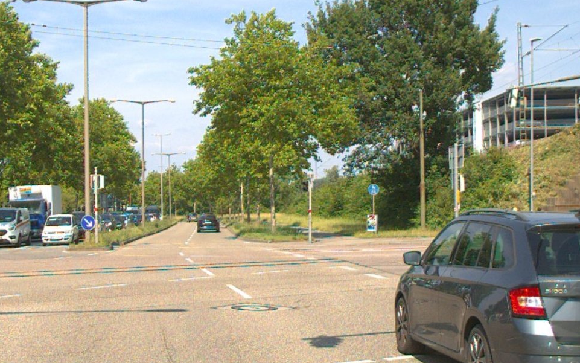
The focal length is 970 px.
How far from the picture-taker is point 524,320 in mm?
7120

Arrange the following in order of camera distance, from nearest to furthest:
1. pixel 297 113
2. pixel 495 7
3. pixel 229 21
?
pixel 297 113 → pixel 229 21 → pixel 495 7

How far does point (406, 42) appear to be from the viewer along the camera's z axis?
62279 millimetres

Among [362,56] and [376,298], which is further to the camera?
[362,56]

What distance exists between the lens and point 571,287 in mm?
6929

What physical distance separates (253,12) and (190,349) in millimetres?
50444

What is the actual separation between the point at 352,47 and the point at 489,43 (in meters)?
9.08

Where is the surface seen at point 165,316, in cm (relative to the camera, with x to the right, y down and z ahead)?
(-171, 177, 1334)

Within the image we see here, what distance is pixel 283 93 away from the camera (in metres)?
53.5

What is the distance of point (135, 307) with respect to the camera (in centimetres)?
1445

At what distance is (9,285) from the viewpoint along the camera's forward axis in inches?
747

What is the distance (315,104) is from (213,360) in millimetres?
47698

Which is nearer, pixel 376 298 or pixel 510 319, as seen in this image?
pixel 510 319

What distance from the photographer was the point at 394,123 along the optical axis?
6243 cm

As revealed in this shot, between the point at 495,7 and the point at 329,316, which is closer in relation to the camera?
the point at 329,316

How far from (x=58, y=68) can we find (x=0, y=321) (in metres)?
49.7

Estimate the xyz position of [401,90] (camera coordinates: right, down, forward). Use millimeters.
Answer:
(6921, -5384, 61583)

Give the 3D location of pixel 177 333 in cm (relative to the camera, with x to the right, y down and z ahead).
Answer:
(-134, 173, 1156)

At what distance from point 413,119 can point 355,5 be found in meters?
13.0

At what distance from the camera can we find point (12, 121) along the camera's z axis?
56.8m

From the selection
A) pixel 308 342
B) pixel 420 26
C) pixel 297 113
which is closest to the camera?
pixel 308 342

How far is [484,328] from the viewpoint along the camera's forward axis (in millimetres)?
7888

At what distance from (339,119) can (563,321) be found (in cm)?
4875
